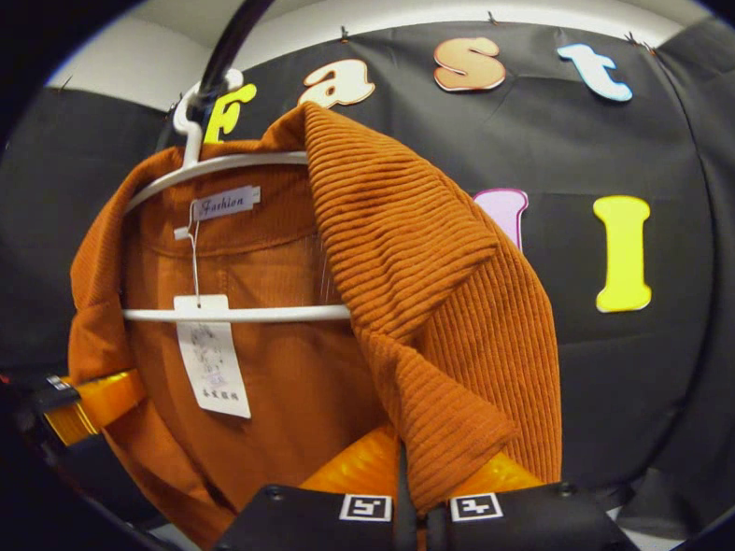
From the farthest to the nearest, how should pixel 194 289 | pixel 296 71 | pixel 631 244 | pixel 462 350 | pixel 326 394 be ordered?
pixel 296 71 → pixel 631 244 → pixel 194 289 → pixel 326 394 → pixel 462 350

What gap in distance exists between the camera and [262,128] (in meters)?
0.777

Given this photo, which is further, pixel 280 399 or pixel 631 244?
pixel 631 244

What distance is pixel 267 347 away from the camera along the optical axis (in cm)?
15.6

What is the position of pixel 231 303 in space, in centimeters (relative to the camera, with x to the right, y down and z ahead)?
(-8.1, 1.8, 16.3)

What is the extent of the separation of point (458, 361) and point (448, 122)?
2.330 feet

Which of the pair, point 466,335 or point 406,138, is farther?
point 406,138

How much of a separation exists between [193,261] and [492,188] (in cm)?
59.8

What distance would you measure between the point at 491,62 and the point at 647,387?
109.7 centimetres

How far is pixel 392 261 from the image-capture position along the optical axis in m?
0.103

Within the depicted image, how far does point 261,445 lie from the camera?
0.158 metres

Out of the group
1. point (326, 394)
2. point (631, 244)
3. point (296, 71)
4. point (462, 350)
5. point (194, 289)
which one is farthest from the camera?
point (296, 71)

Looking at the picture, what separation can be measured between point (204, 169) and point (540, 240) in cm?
59.8

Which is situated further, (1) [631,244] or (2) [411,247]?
(1) [631,244]

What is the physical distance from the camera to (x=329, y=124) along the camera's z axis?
11.2 centimetres

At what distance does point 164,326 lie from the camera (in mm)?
173

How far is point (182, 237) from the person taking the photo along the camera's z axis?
0.557ft

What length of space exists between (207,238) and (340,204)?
109mm

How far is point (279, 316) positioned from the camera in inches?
5.74

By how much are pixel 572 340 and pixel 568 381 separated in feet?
0.377

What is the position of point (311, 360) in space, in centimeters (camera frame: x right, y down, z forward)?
(-3.1, 5.0, 14.9)

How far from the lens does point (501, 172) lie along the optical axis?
57.7 cm

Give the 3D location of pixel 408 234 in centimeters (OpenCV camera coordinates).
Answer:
(1.5, -1.7, 10.6)
